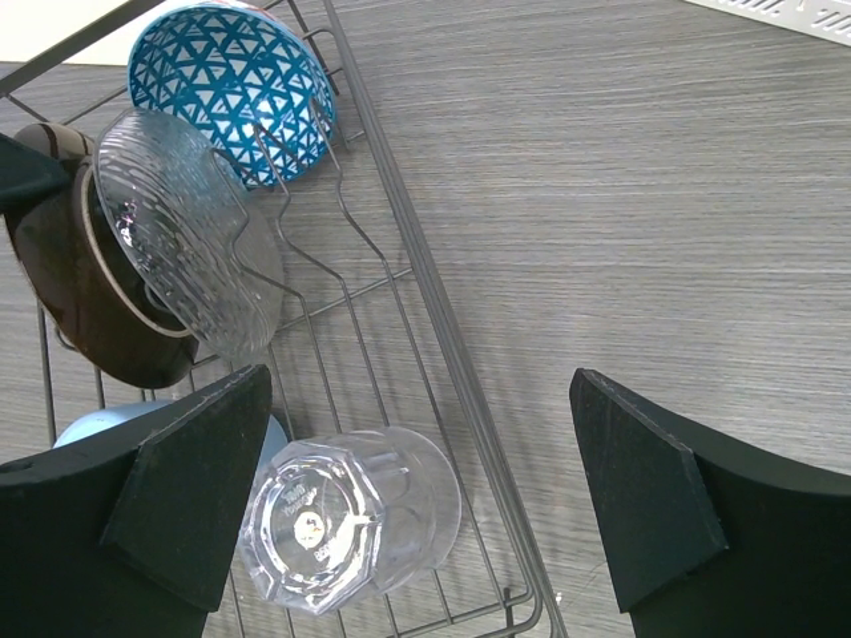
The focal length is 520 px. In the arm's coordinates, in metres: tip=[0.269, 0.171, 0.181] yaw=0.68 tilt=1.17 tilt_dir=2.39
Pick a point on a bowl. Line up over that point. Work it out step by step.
Bowl: pixel (176, 202)
Going straight down, the gripper lands at: (508, 425)
Offset right in the image ≈ -0.143 m
Offset up in the image ≈ 0.101 m
Image right, in the arm's axes = (cos(yaw), sin(yaw)) = (cos(0.68), sin(0.68)) = (0.778, 0.629)
Image up, in the arm's axes = (-sin(yaw), cos(yaw)) = (-0.629, 0.778)
Move = offset right × image right + offset up × image up = -0.143 × (0.778, 0.629) + 0.101 × (-0.629, 0.778) = (-0.175, -0.011) m
Goal = tip + move = (0.269, 0.171) + (-0.175, -0.011) = (0.094, 0.160) m
Distance to move = √((-0.175)² + (-0.011)²) = 0.175 m
Lined up before the move (within 0.02 m)? 0.175 ≥ 0.02, so no
